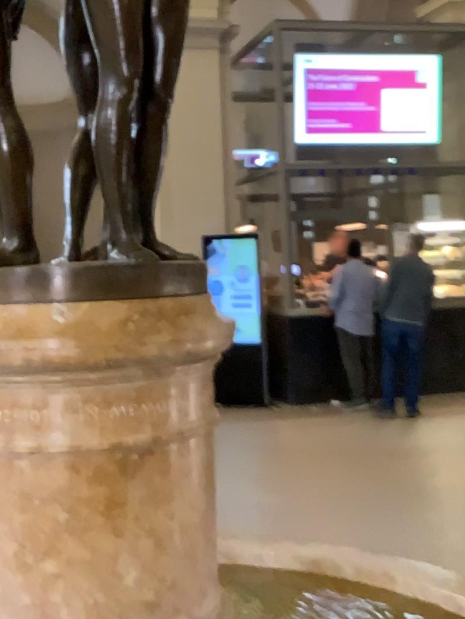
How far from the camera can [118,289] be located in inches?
57.8

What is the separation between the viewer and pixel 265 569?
8.13 ft

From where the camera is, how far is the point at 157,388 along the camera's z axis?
4.87 feet

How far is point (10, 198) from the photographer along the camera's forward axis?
1561 millimetres

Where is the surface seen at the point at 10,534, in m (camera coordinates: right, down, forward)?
(-0.34, 0.35, 1.48)

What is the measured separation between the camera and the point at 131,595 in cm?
148

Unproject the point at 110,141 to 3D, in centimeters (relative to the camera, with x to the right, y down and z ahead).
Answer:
(-21, -28, 155)

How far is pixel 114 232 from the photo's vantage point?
1556 mm

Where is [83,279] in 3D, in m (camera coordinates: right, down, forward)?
(-0.23, -0.05, 1.46)

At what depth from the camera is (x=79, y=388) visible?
1.44 meters

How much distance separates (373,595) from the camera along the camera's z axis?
2.31 meters

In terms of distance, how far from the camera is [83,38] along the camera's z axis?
152 cm
